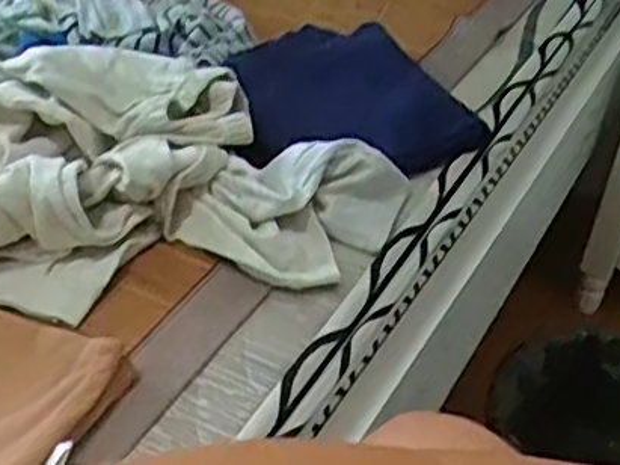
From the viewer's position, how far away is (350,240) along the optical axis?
2.048 feet

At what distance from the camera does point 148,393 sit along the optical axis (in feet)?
1.69

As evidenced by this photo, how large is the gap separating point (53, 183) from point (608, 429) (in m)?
0.63

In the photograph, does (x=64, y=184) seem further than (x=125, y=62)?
No

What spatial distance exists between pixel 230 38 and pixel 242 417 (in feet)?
1.24

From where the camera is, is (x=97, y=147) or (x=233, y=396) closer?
(x=233, y=396)

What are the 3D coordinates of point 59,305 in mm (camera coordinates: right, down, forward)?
(-164, 48, 565)

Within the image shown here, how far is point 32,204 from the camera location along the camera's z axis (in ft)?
1.89

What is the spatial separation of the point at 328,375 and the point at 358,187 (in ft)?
0.50

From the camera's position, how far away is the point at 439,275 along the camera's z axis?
687 millimetres

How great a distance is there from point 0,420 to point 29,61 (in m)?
0.27

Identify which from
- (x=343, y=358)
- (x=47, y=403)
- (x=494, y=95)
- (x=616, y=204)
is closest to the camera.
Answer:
(x=47, y=403)

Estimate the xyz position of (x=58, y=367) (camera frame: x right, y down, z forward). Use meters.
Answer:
(-0.149, 0.080, 0.511)

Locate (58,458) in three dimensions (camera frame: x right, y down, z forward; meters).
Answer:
(-0.134, 0.120, 0.460)

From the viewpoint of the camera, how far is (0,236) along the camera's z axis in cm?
57.9

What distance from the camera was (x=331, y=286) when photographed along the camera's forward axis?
1.945 ft

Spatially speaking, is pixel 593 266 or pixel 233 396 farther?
pixel 593 266

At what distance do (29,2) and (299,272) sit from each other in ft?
1.27

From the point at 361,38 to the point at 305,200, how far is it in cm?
21.2

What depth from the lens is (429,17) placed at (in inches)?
37.91

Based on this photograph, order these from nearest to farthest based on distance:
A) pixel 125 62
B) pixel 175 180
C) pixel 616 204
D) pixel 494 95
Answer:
pixel 175 180
pixel 125 62
pixel 494 95
pixel 616 204

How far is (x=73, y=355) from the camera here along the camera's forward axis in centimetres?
51.6

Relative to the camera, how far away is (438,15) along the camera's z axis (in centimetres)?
96.0
